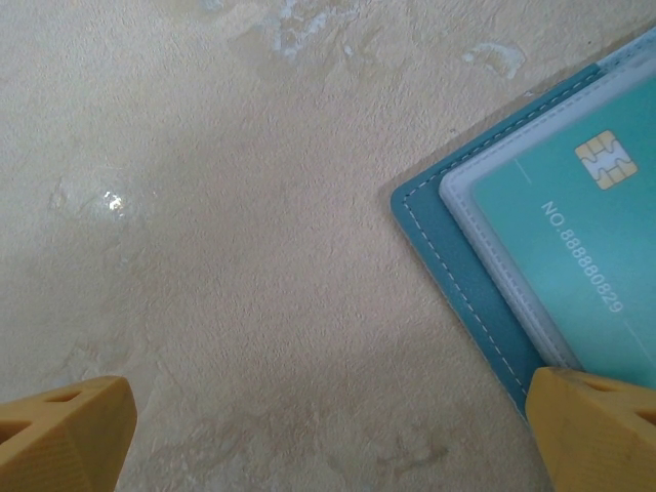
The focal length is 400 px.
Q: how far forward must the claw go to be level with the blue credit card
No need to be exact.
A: 0.02 m.
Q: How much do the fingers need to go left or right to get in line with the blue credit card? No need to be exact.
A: 0.06 m right.
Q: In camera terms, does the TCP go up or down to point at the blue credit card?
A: Up.
